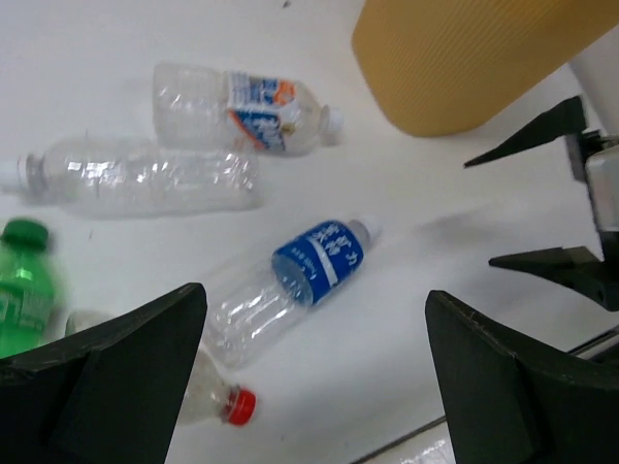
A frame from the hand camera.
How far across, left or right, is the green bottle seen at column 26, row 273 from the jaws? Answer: 0.225 m to the left.
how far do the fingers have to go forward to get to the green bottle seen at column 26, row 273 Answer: 0.096 m.
